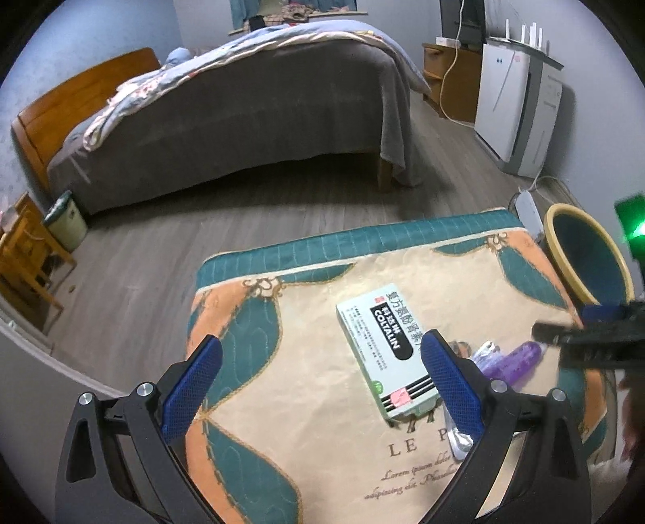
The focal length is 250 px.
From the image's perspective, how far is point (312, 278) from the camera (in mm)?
299

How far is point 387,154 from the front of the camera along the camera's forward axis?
589 mm

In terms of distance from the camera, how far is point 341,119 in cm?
59.1

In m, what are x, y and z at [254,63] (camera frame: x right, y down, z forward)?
(-0.189, -0.560, 0.498)

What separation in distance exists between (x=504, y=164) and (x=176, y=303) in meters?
1.33

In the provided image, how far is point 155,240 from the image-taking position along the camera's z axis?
77.0 centimetres

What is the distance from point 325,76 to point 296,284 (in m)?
0.56

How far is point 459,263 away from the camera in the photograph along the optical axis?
0.29 m

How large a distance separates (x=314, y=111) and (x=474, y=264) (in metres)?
0.56

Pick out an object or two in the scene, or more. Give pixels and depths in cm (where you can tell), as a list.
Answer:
- yellow-rimmed bin [586,262]
- small green bin [67,219]
- foil blister sheet [460,437]
- quilted table cover [305,407]: 21.4 cm
- bed [242,121]: 62.1 cm
- purple spray bottle [519,360]: 17.5 cm

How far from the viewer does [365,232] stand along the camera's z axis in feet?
1.09

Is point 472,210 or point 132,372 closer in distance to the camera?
point 132,372

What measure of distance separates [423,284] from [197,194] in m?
0.95

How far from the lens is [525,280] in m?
0.26

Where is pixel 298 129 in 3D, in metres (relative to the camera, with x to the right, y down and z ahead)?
(-0.070, -0.390, 0.628)

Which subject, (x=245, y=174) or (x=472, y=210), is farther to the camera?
(x=245, y=174)

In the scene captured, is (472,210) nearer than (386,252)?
No

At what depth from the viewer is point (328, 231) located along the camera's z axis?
68.9 cm
